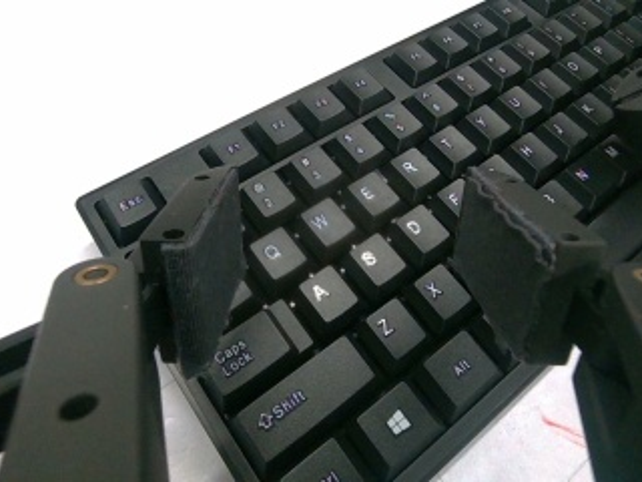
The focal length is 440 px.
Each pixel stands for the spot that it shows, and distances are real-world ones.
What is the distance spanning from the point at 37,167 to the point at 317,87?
0.360ft

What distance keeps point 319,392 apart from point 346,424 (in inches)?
0.45

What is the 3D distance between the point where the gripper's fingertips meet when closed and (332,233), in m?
0.03

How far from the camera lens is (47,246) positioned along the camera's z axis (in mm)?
148

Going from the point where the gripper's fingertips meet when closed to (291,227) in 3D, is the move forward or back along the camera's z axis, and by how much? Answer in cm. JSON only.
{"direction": "forward", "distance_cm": 3.2}

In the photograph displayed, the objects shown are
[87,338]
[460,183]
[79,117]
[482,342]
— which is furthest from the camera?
[79,117]

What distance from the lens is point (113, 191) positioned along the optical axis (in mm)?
137

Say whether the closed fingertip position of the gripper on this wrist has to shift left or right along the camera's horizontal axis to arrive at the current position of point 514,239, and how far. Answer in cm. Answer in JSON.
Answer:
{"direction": "right", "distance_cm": 3.3}

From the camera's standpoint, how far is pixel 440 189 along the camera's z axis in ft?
0.50

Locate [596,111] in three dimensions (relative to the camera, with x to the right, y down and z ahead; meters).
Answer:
(0.108, -0.051, 0.169)

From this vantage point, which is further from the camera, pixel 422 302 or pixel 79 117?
pixel 79 117

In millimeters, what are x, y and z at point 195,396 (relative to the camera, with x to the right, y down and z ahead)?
(-33, 41, 114)

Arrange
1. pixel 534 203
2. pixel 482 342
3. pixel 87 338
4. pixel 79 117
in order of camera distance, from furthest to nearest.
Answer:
pixel 79 117 > pixel 482 342 > pixel 534 203 > pixel 87 338

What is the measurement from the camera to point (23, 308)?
0.14 meters

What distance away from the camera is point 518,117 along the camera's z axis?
0.16m

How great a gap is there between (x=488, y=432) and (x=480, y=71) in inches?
5.41

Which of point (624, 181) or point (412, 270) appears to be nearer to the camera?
point (412, 270)

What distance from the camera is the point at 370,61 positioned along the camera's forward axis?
176mm

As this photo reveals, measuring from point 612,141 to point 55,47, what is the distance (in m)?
0.24

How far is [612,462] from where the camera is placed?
6.3 cm

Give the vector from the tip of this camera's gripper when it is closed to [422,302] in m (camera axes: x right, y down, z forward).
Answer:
(0.025, 0.023, 0.021)

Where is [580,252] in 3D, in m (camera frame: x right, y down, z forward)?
(0.044, 0.002, 0.073)

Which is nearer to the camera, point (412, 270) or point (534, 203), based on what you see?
point (534, 203)

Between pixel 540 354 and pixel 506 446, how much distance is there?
0.205 feet

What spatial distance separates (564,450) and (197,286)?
0.394 feet

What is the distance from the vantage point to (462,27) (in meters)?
0.19

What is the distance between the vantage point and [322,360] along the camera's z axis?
0.12 meters
